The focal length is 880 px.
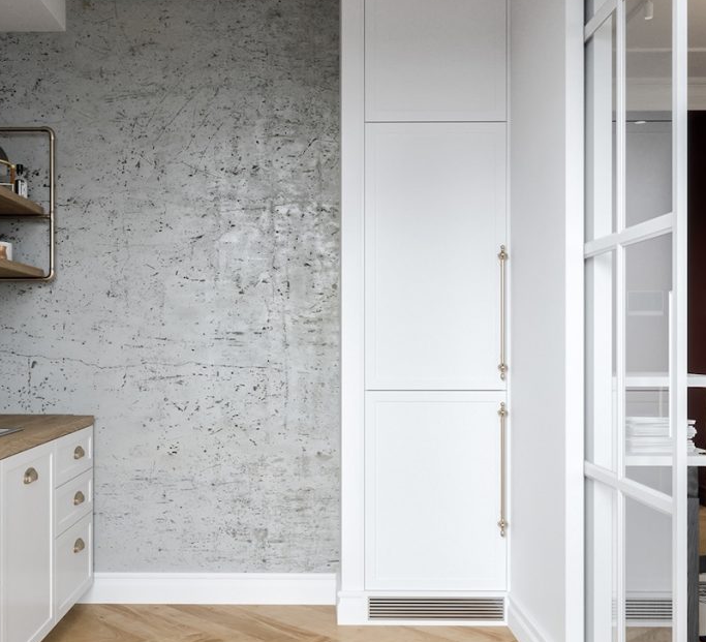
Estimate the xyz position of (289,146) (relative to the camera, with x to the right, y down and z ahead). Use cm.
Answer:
(-28, -76, 379)

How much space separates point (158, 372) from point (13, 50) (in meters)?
1.56

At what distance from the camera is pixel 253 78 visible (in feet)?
12.4

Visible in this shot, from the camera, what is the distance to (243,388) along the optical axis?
378 cm

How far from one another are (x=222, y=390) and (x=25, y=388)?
860 millimetres

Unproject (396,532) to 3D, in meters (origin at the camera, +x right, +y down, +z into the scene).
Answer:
(0.17, 0.85, 3.56)

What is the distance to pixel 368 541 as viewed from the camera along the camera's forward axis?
3551 mm

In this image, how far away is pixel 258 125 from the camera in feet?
12.4

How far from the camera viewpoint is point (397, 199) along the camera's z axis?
3.55 m

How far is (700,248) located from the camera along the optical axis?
5.95 m

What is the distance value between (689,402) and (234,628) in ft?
10.8

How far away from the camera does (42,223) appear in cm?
376

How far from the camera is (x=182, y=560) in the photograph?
12.3 ft

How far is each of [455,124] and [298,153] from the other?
692 mm

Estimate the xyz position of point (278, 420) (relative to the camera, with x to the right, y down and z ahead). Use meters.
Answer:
(-0.32, 0.43, 3.79)

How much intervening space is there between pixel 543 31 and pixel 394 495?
6.05 feet

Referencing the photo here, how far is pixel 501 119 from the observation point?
11.7ft

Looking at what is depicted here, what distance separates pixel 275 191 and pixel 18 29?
1329 mm
